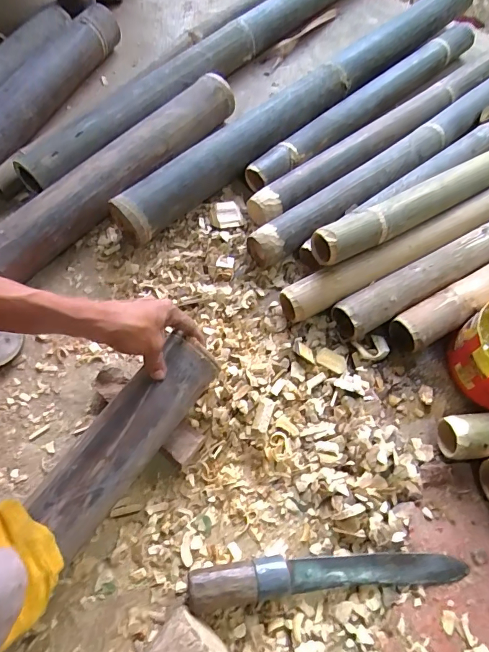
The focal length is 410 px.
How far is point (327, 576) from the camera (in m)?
0.443
